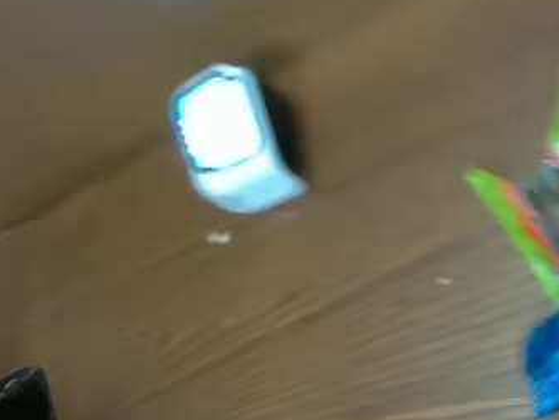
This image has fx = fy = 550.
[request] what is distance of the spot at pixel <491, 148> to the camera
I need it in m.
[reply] about 0.420 m
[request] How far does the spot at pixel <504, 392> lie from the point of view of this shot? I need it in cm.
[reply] about 37.0 cm
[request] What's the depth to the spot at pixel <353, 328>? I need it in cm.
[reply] about 46.2 cm
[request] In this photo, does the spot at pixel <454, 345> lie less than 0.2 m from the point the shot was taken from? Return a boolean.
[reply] false
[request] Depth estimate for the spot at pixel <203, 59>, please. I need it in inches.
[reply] about 23.5 in
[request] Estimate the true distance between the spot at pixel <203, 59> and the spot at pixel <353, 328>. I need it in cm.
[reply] about 33.0 cm
